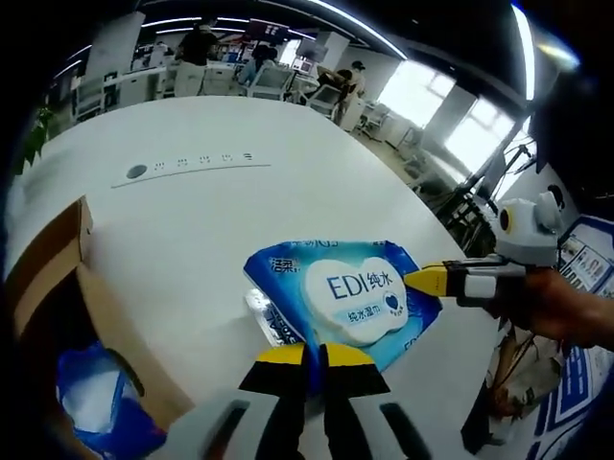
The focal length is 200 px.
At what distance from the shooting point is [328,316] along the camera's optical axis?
11.7 cm

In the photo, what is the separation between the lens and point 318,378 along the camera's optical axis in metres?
0.095

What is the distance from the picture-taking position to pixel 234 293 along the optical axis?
18.5 centimetres

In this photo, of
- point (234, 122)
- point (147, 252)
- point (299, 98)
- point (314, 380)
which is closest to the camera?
point (314, 380)

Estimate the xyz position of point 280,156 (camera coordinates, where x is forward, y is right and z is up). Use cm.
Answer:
(38.2, -7.4, 19.1)

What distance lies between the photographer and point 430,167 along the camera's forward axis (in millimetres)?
1596

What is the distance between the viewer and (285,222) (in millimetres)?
271

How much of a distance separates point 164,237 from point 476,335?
1.780ft

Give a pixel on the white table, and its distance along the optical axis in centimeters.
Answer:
[240,211], 25.2 centimeters

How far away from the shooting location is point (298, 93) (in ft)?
6.929

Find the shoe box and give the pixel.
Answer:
(58,287)

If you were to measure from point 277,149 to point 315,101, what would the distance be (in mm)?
2230

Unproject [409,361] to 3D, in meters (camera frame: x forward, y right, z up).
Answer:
(0.206, 0.116, -0.141)

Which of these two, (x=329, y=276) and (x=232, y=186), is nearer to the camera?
(x=329, y=276)

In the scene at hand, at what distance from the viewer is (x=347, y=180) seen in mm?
423

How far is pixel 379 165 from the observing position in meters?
0.593

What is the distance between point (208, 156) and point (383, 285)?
1.144 ft

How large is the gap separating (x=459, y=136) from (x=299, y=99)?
3.017 metres
